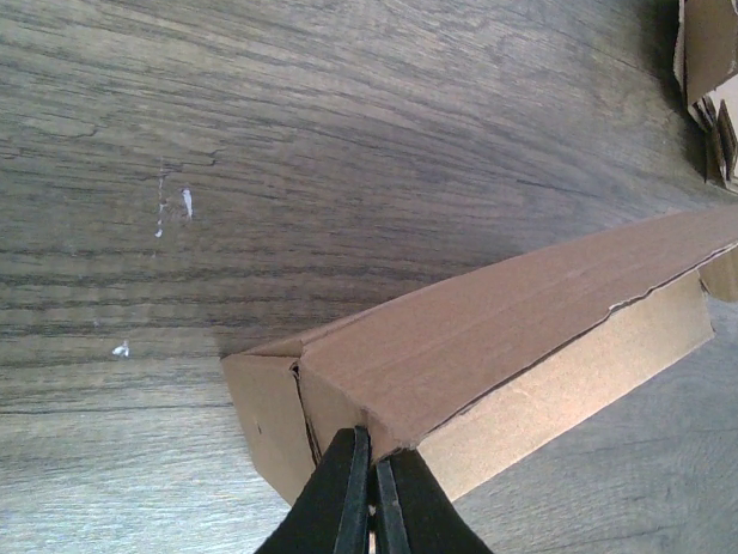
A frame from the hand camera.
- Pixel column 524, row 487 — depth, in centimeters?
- 25.9 centimeters.
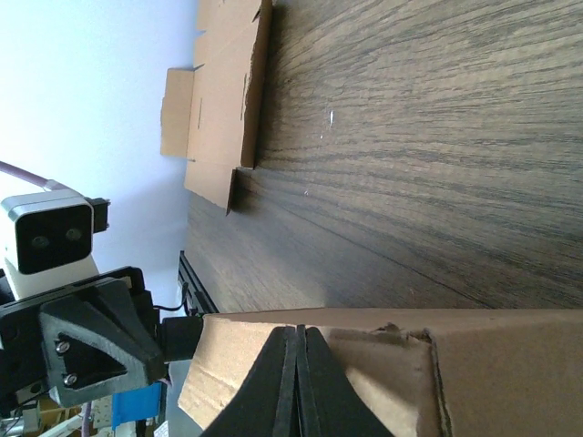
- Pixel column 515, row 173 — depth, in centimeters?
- 14.4 centimeters.
